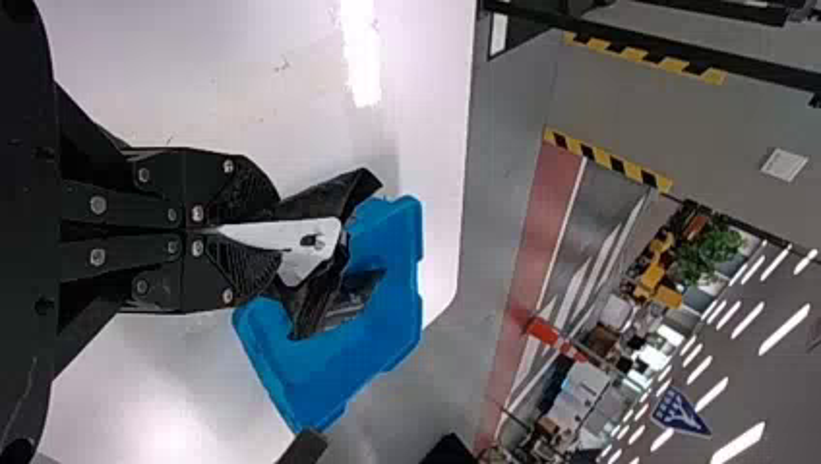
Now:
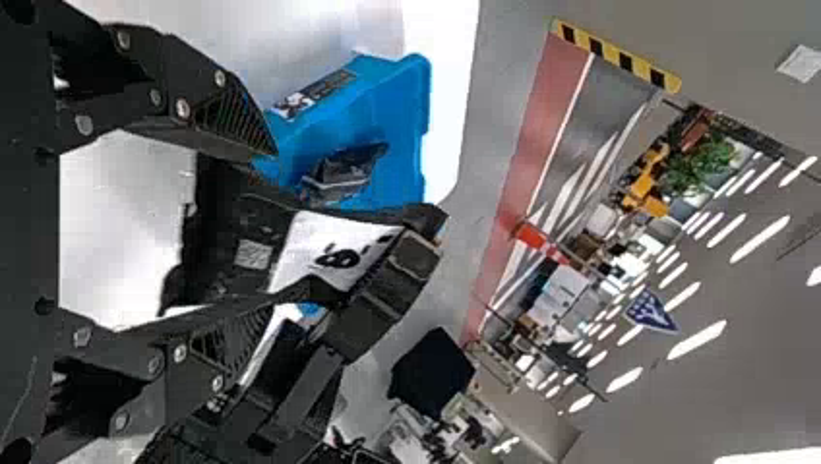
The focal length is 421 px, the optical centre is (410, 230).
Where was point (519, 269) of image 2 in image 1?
[534, 367]
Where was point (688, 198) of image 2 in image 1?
[702, 286]
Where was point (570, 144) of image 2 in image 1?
[574, 237]
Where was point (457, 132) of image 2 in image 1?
[455, 249]
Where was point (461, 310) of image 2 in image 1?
[474, 413]
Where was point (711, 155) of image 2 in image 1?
[718, 243]
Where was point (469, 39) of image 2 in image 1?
[460, 171]
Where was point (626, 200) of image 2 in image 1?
[637, 290]
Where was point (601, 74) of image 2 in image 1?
[596, 172]
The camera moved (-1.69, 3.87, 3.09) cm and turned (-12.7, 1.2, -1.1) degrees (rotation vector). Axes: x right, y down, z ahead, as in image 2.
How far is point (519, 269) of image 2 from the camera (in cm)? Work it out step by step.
Match in image 1: (534, 367)
Lens distortion: small
Corrected for the turn = (534, 367) rotated by (12.7, -1.2, 1.1) degrees = (517, 271)
Shift in x = 517 - 519 = -2 px, too small to triangulate
Depth ≈ 645.4 cm
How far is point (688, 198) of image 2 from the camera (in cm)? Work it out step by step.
Match in image 1: (702, 286)
Lens distortion: small
Corrected for the turn = (702, 286) rotated by (12.7, -1.2, 1.1) degrees = (687, 198)
Shift in x = 687 - 688 = -1 px, too small to triangulate
Depth ≈ 909.9 cm
